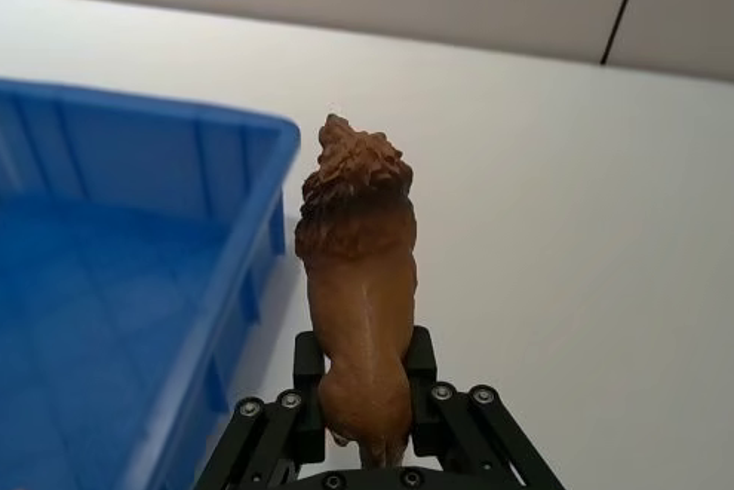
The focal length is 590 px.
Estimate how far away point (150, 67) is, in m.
0.457
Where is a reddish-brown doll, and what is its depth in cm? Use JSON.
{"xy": [356, 288], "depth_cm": 15.2}
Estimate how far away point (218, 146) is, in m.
0.291
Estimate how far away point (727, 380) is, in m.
0.275
